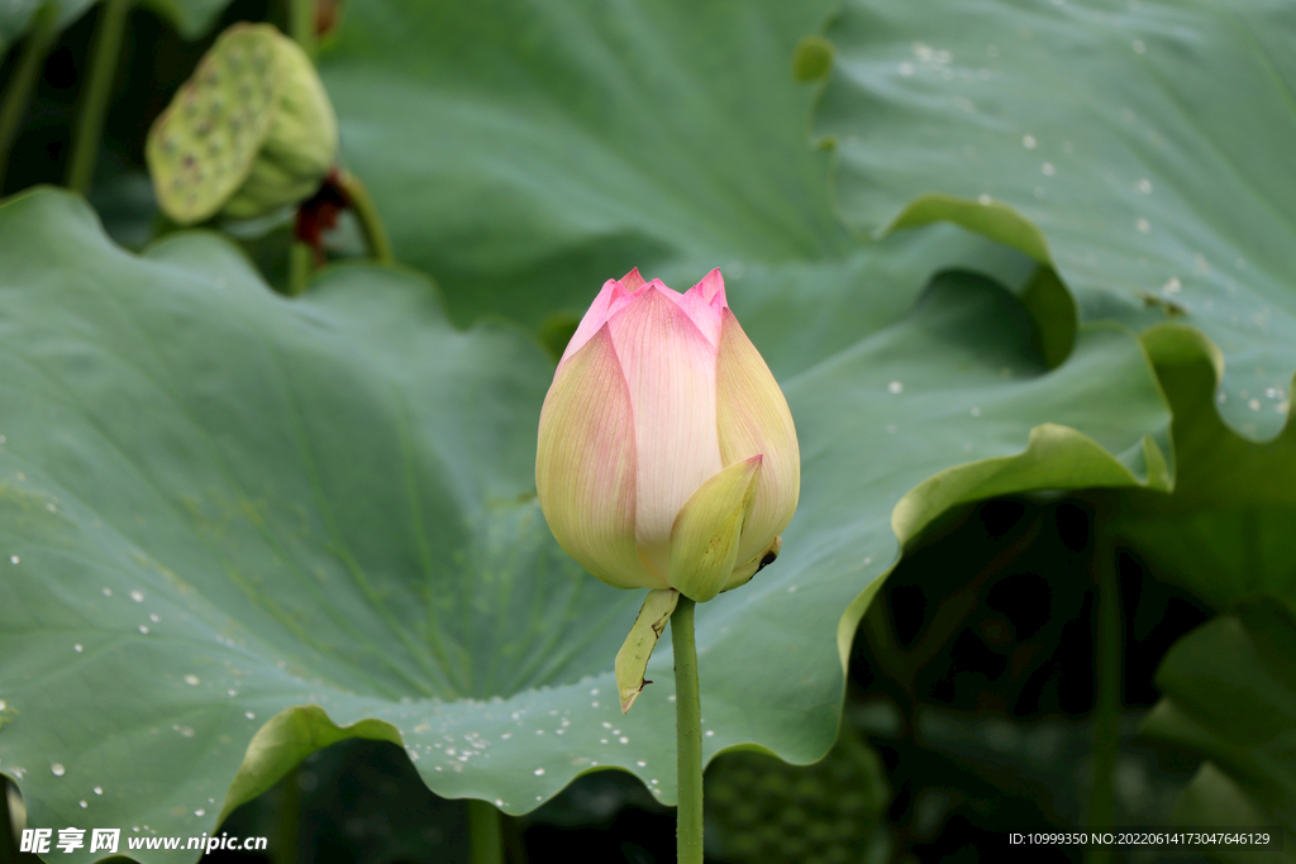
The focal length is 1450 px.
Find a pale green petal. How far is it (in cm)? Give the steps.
Location: (667, 413)
Edge pixels: (657, 280), (665, 576)
Apparent size = sqrt((665 - 657)^2 + (576 - 280)^2) = 296 px
True size: about 9.7 cm
Distance from the camera = focal length * true size / apparent size = 1450 * 9.7 / 296 = 47.5 cm
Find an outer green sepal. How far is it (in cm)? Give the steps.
Location: (711, 530)
Edge pixels: (685, 595), (758, 453)
Apparent size = sqrt((758 - 685)^2 + (595 - 453)^2) = 160 px
True size: about 5.2 cm
Distance from the camera = focal length * true size / apparent size = 1450 * 5.2 / 160 = 47.1 cm
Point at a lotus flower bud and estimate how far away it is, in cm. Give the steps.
Location: (665, 443)
Edge pixels: (637, 270), (689, 596)
Apparent size = sqrt((689 - 637)^2 + (596 - 270)^2) = 330 px
True size: about 10.9 cm
Distance from the camera = focal length * true size / apparent size = 1450 * 10.9 / 330 = 47.9 cm
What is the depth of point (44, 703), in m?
0.651
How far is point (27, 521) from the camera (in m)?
0.704
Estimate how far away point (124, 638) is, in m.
0.685
